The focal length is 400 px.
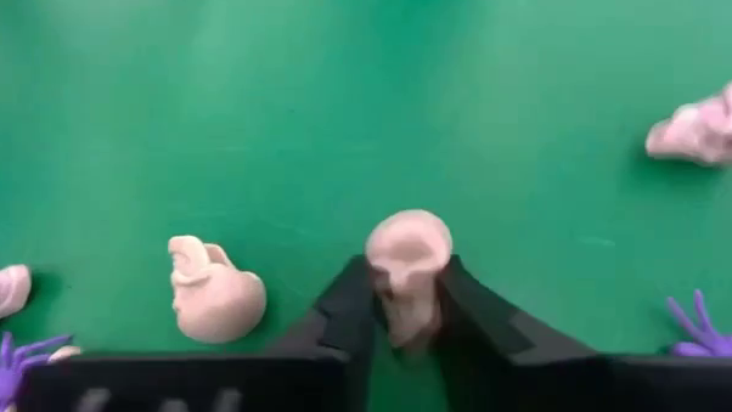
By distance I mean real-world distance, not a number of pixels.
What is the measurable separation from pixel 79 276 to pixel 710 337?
160 millimetres

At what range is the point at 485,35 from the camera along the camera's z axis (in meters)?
0.131

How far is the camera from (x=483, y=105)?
0.120 m

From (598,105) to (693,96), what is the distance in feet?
0.092

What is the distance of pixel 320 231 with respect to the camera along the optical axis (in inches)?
4.24

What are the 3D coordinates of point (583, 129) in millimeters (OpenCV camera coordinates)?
(64, -23, 115)

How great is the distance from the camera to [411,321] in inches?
3.52

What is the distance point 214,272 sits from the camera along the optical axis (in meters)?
0.091

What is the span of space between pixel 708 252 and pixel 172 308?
5.50 inches

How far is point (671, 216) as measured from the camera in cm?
10.4

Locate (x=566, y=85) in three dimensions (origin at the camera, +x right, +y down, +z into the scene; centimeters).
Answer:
(6.2, -3.8, 12.2)

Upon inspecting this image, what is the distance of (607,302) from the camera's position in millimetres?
97

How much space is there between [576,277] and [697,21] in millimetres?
100

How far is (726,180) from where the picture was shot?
106 millimetres

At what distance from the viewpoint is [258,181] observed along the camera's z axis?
115 millimetres

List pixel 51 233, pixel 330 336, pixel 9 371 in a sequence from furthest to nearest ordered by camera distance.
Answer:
pixel 51 233 → pixel 9 371 → pixel 330 336

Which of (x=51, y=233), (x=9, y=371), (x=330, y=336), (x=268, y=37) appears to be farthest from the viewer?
(x=268, y=37)

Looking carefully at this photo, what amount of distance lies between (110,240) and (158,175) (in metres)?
0.023

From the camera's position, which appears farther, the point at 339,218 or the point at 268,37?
the point at 268,37

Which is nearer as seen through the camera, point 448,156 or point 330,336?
point 330,336

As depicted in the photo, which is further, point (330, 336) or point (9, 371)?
point (9, 371)

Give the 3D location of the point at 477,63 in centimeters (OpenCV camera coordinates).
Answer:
(3.6, -4.6, 12.7)

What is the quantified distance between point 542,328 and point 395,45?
0.101 metres
